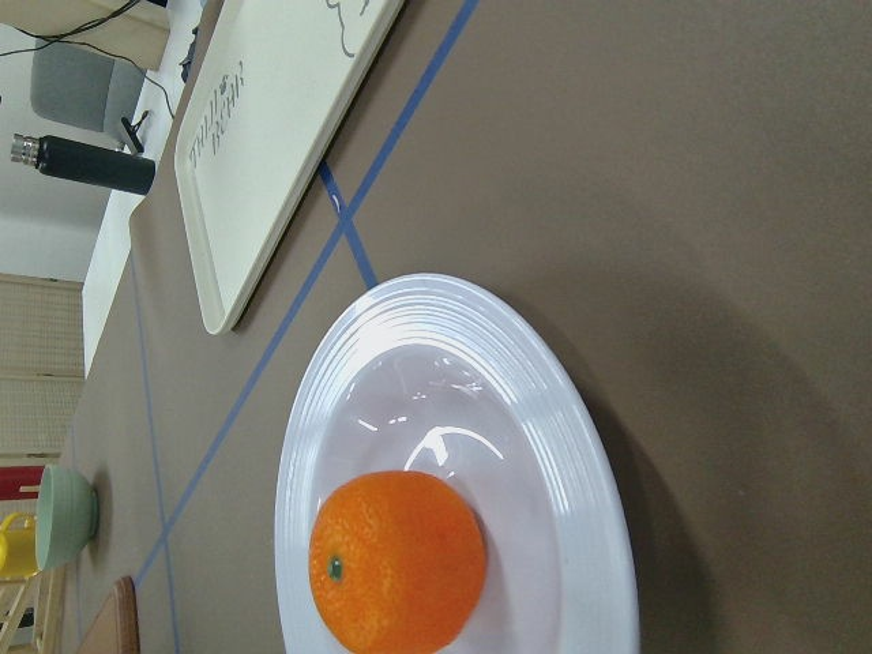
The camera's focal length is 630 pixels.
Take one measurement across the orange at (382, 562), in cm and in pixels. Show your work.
Actual size ≈ 7.0 cm
Edge pixels: (309, 562), (485, 562)
Size in pixels = 485 − 309 = 176 px
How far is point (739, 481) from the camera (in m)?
0.183
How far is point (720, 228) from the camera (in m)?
0.195
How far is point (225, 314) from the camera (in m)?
0.516
